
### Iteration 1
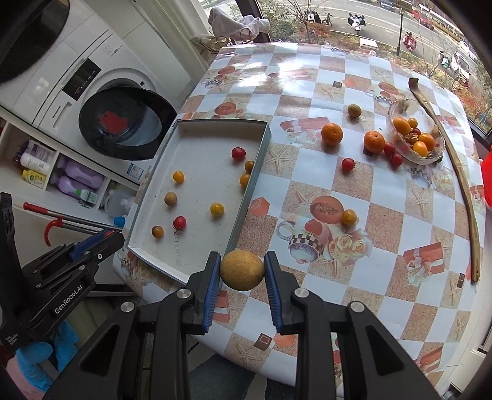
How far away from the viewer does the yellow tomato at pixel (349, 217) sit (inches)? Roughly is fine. 9
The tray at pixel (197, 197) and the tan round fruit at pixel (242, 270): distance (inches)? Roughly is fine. 10

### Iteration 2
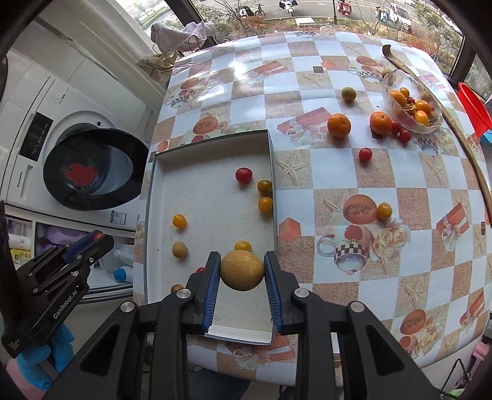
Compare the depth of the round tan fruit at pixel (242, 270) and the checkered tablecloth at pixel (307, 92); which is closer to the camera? round tan fruit
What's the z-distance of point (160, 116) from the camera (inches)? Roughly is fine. 16
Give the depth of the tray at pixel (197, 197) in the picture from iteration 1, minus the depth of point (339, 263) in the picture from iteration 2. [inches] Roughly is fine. 5

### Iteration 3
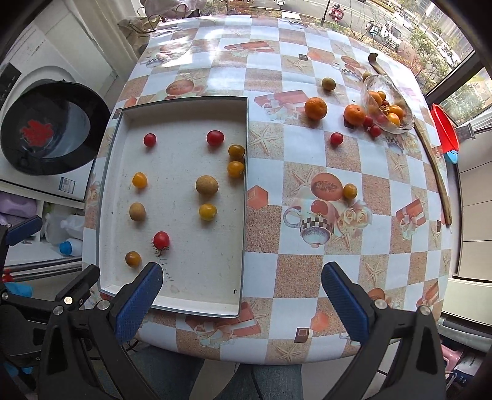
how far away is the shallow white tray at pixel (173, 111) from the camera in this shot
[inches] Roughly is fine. 10
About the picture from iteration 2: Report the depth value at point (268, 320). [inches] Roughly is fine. 9
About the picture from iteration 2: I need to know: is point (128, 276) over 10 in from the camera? yes
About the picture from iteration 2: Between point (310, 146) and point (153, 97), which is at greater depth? point (153, 97)
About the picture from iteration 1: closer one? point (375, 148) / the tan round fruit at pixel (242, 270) tan round fruit at pixel (242, 270)
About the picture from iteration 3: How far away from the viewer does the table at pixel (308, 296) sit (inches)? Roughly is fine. 9
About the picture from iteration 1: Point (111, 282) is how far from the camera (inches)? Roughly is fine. 29
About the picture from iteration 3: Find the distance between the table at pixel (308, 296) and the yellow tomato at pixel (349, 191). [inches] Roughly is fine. 6
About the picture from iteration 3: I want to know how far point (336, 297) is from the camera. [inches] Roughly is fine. 3
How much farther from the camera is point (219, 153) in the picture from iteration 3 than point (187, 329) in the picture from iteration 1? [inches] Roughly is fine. 8
